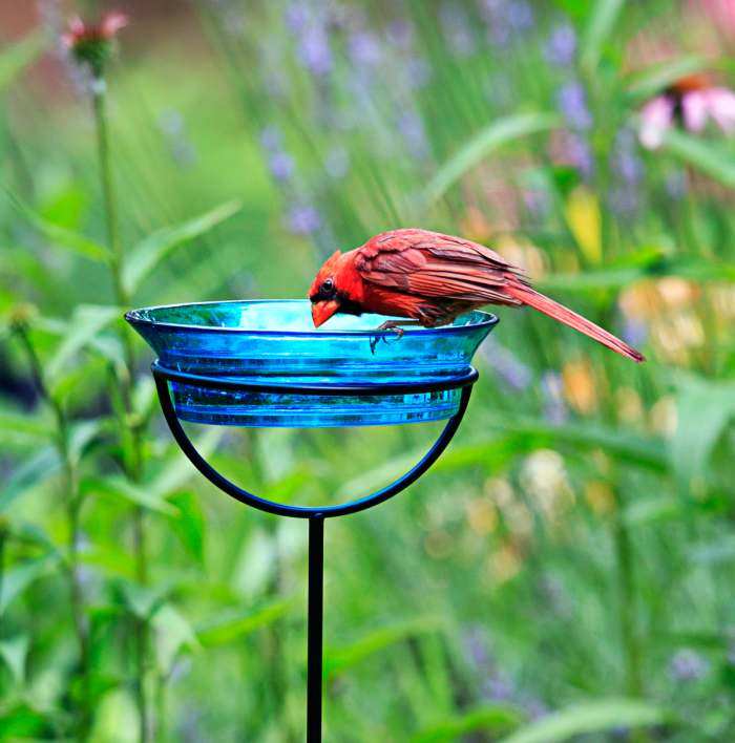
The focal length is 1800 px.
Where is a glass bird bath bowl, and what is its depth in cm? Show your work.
Location: (306, 363)
Endpoints: (129, 322), (466, 373)
Apparent size = √((466 − 129)² + (373 − 322)²) = 341 px
Actual size ≈ 18.6 cm
Depth = focal length × actual size / apparent size = 1800 × 18.6 / 341 = 98.2 cm
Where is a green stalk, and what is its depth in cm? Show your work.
Location: (71, 530)
Endpoints: (21, 325), (87, 735)
Apparent size = √((87 − 21)² + (735 − 325)²) = 415 px
Actual size ≈ 27.2 cm
Depth = focal length × actual size / apparent size = 1800 × 27.2 / 415 = 118.0 cm
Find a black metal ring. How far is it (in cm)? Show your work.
Location: (321, 386)
Endpoints: (151, 370), (473, 383)
Apparent size = √((473 − 151)² + (383 − 370)²) = 322 px
Actual size ≈ 17.4 cm
Depth = focal length × actual size / apparent size = 1800 × 17.4 / 322 = 97.3 cm
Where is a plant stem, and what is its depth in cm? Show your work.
Location: (124, 388)
Endpoints: (98, 79), (145, 740)
Apparent size = √((145 − 98)² + (740 − 79)²) = 663 px
Actual size ≈ 44.2 cm
Depth = focal length × actual size / apparent size = 1800 × 44.2 / 663 = 120.0 cm
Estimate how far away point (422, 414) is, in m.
1.01
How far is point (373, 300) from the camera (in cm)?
105.9
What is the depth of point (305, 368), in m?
0.97
